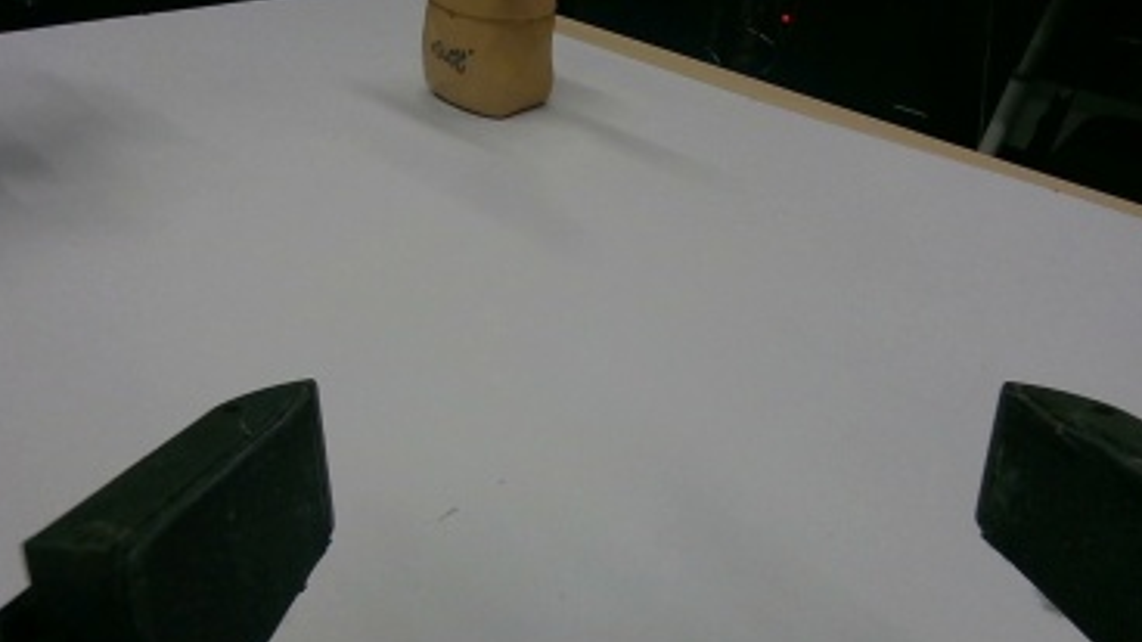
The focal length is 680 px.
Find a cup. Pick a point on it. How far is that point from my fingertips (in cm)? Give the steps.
Where the fingertips would meet: at (647, 401), depth ≈ 11.2 cm
Cup: at (491, 51), depth ≈ 39.1 cm
Ahead = object depth − fingertip depth = 39.1 − 11.2 = 27.9 cm
Right of the fingertips ≈ -6.8 cm
Down from the fingertips ≈ -18.7 cm
Distance = √(ahead² + right² + down²) = √(27.9² + (-6.8)² + (-18.7)²) = 34.3 cm
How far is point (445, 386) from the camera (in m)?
0.236
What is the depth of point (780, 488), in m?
0.212
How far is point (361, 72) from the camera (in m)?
0.462
